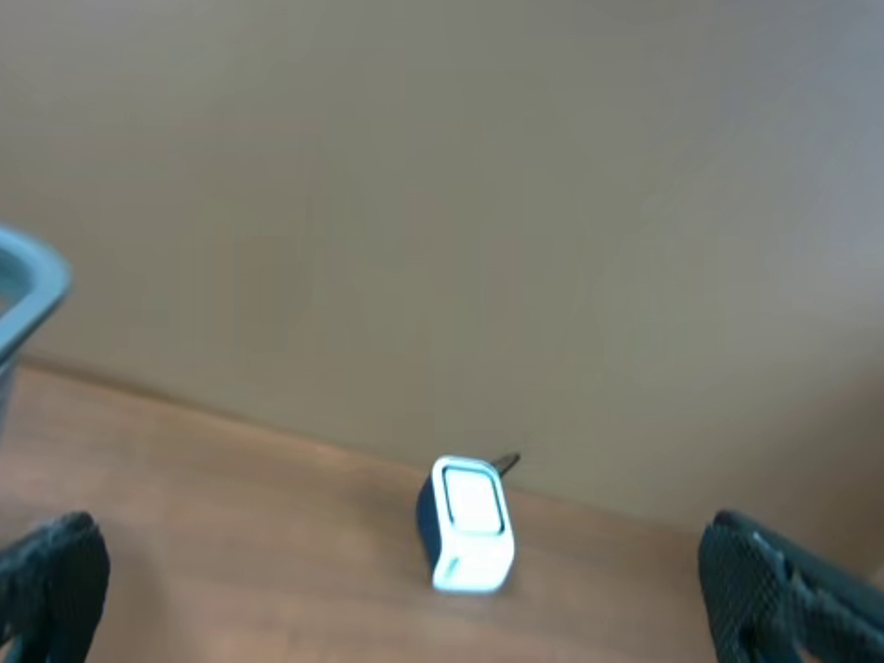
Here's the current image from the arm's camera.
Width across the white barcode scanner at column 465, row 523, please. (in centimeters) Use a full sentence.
The width of the white barcode scanner at column 465, row 523 is 10.0 centimeters.
